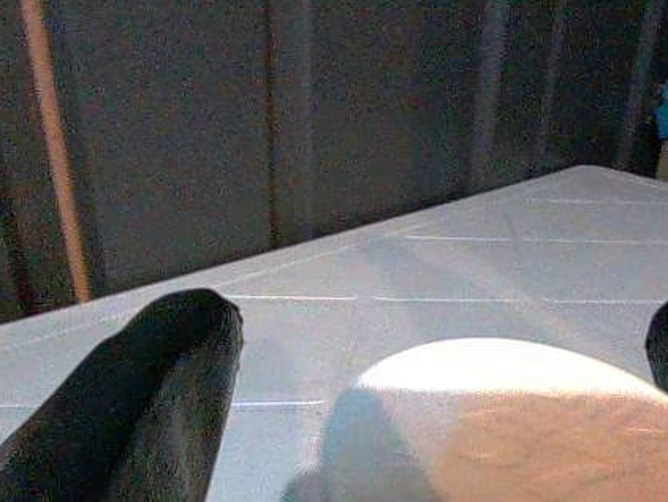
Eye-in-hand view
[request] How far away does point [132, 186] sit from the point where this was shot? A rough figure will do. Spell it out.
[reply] Thirty-nine centimetres
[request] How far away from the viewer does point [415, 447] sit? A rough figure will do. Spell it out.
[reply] Seven centimetres
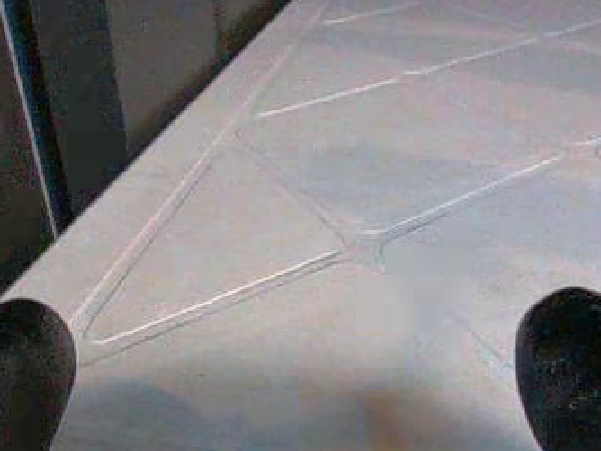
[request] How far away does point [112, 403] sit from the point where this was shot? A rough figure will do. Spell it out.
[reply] Sixteen centimetres
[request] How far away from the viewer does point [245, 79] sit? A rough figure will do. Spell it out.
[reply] Thirty-five centimetres
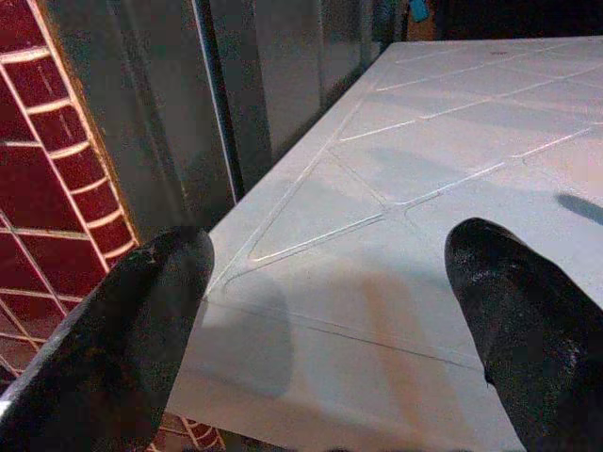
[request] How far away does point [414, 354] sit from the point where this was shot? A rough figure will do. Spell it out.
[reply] Fourteen centimetres
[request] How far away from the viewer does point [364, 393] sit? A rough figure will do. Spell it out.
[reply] Twelve centimetres
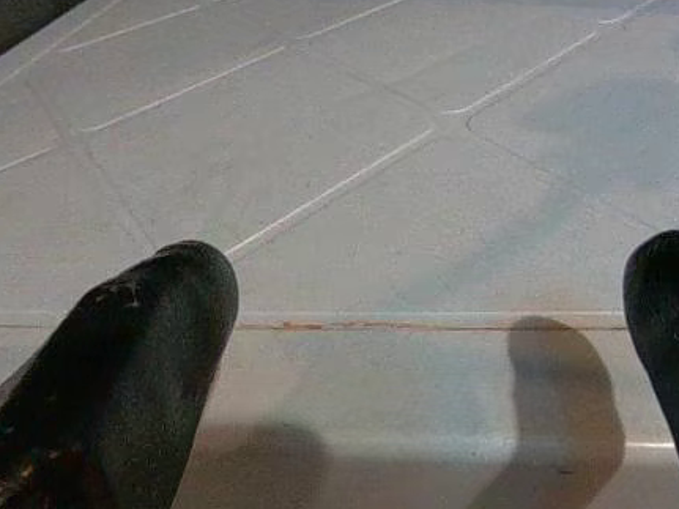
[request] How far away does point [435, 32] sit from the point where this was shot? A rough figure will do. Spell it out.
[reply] Thirty centimetres
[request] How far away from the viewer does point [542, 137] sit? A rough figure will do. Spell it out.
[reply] Twenty-one centimetres
